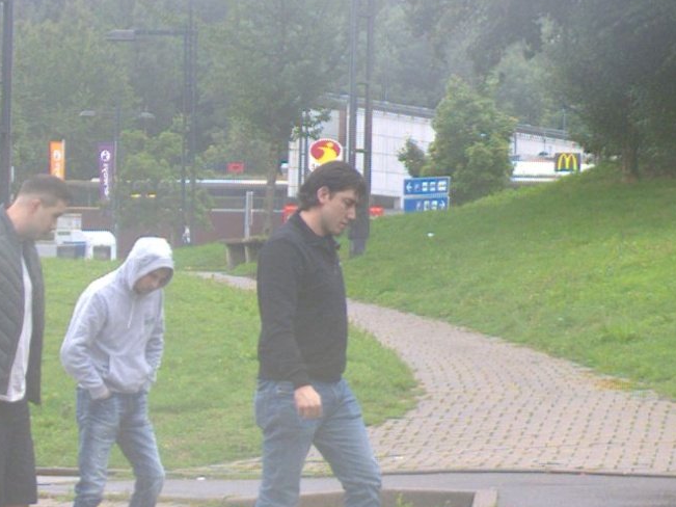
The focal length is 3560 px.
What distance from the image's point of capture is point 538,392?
85.4 feet

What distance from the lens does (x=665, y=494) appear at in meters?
18.9

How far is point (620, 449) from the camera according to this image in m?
22.1

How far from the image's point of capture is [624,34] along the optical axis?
169 feet

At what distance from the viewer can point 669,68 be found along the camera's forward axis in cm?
5049

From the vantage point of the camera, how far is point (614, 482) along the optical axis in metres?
19.8

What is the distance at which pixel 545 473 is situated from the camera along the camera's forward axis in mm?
20607

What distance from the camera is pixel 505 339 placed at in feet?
107

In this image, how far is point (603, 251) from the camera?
128 feet
